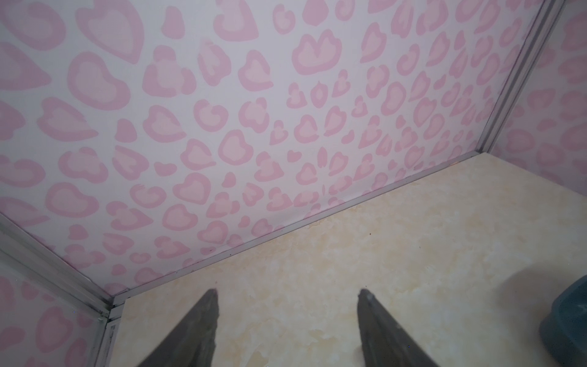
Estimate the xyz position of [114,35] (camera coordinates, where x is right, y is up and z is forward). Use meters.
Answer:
(-0.237, 0.191, 0.283)

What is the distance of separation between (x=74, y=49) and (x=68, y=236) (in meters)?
0.323

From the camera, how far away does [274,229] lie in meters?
0.577

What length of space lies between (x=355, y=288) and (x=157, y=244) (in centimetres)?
44.7

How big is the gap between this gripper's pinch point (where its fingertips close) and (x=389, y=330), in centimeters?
4.4

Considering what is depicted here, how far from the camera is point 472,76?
1.771ft

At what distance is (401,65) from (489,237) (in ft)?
1.348

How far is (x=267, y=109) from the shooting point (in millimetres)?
406

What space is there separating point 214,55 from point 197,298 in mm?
455

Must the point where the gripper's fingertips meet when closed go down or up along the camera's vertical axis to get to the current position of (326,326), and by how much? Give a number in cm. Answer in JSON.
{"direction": "down", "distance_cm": 19.7}

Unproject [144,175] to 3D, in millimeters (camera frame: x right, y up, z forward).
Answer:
(-267, 14, 389)

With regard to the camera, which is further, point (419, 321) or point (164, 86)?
point (419, 321)

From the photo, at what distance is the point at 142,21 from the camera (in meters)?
0.286

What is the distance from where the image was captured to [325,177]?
1.796ft

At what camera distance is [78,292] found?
433 mm

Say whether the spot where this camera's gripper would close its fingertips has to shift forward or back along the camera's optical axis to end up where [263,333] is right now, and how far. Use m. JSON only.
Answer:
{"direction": "forward", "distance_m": 0.291}

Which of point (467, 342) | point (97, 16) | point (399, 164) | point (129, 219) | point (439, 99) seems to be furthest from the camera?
point (399, 164)

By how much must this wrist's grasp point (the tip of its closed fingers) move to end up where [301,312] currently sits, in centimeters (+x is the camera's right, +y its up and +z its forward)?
(3.2, -18.7, 30.9)

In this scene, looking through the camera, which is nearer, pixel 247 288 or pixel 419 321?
pixel 419 321

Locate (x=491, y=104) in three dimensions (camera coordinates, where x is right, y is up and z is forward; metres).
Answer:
(0.626, 0.223, 0.622)

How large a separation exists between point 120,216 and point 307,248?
40.6 cm

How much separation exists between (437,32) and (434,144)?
298mm

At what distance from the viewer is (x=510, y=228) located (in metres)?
0.468

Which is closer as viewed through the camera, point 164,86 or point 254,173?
point 164,86

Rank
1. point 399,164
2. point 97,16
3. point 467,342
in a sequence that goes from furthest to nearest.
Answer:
point 399,164 → point 467,342 → point 97,16

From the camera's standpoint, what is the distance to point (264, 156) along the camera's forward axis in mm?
454

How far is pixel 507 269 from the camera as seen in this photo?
40.5cm
